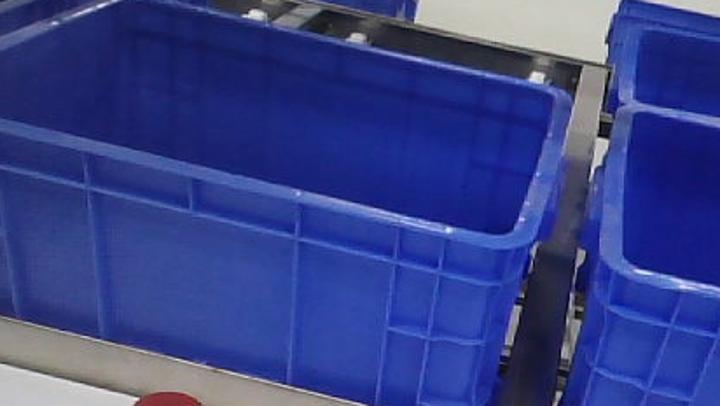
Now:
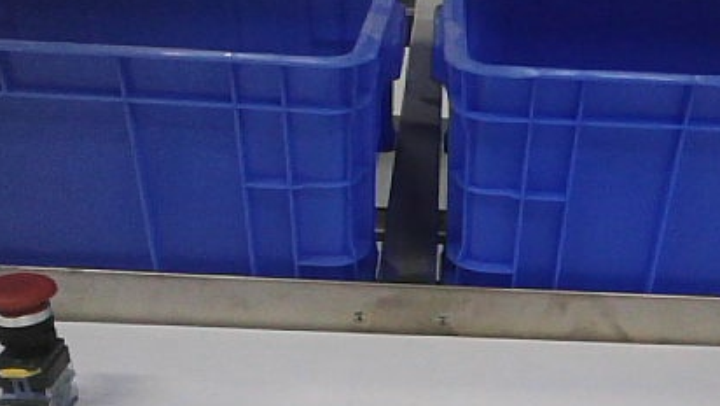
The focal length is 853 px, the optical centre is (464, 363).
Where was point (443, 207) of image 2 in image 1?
[565, 356]
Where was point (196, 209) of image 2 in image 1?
[337, 339]
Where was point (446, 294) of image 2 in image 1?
out of view
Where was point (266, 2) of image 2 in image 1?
[432, 119]
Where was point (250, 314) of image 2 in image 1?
out of view
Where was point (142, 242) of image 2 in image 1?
[281, 356]
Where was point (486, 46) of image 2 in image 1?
[634, 196]
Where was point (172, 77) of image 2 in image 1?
[342, 228]
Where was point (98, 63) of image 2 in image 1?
[279, 205]
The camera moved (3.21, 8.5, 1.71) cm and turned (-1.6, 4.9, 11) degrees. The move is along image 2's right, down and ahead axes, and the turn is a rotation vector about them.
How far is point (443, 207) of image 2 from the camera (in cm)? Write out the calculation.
In image 1: (565, 356)
Lens distortion: small
With the camera's turn undone = (565, 356) rotated by (1.6, -4.9, -11) degrees = (487, 320)
Disparity in y = 320 - 207 = 113 px
Pixels from centre = 320 - 363 = -43 px
Depth = (focal length * move down - pixels from centre * move ahead) / disparity = (853 * 8.5 - (-43) * 1.71) / 113 = (7250.5 - (-73.53)) / 113 = 7324.03 / 113 = 64.8 cm
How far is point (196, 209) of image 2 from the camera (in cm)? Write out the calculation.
In image 1: (337, 339)
Lens distortion: small
With the camera's turn undone = (337, 339) rotated by (1.6, -4.9, -11) degrees = (257, 347)
Disparity in y = 347 - 209 = 138 px
Pixels from centre = 347 - 363 = -16 px
Depth = (focal length * move down - pixels from centre * move ahead) / disparity = (853 * 8.5 - (-16) * 1.71) / 138 = (7250.5 - (-27.36)) / 138 = 7277.86 / 138 = 52.7 cm
